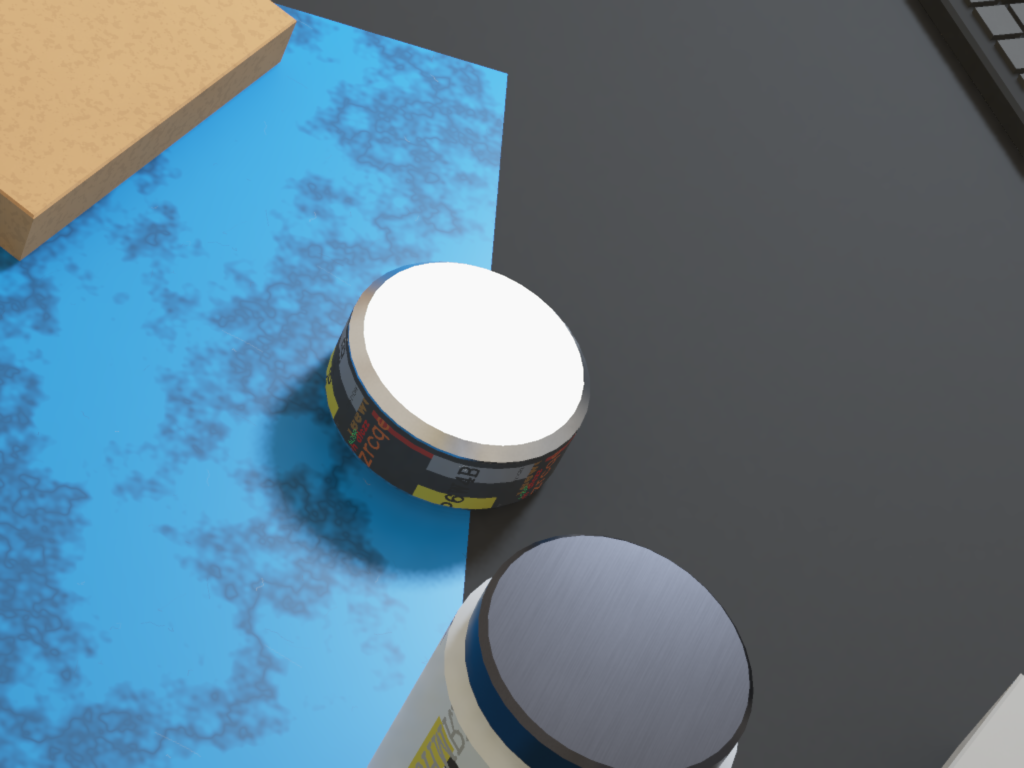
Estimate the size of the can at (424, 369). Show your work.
True size ≈ 8.4 cm
Opposite edges: (343, 329), (570, 442)
Size in the image = √((570 - 343)² + (442 - 329)²) = 254 px
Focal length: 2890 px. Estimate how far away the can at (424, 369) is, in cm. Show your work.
Distance from the camera = focal length · true size / size in the image = 2890 · 8.4 / 254 = 95.6 cm
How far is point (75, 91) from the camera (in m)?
0.986
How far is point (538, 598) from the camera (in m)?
0.768
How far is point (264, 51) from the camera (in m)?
1.038
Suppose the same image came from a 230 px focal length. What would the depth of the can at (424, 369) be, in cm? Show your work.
Distance from the camera = focal length · true size / size in the image = 230 · 8.4 / 254 = 7.6 cm
